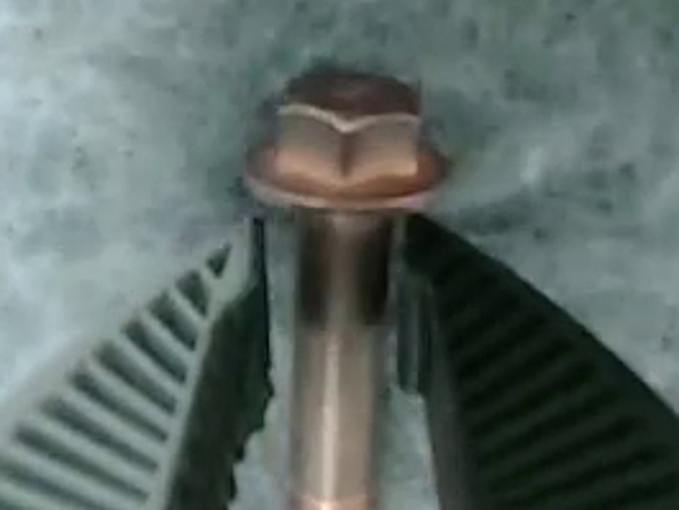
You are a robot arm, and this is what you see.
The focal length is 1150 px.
<question>How much further from the lens than the copper bolt at (339, 160) is the surface at (549, 255) in cm?</question>
<answer>2.5</answer>
<question>How far apart are the copper bolt at (339, 160) and the surface at (634, 308) in real space, point to point in cm?</question>
<answer>4.9</answer>
<question>Tell me how far it is between the surface at (101, 172) and the surface at (549, 255). [cm]</question>
<answer>5.5</answer>
<question>Estimate how far from the lens the surface at (634, 308) is. [cm]</question>
<answer>14.4</answer>
<question>Distance of the surface at (552, 21) relative to the surface at (147, 6) in cm?</question>
<answer>4.7</answer>
<question>does the camera sit more than 20 cm from the surface at (552, 21)</question>
<answer>no</answer>
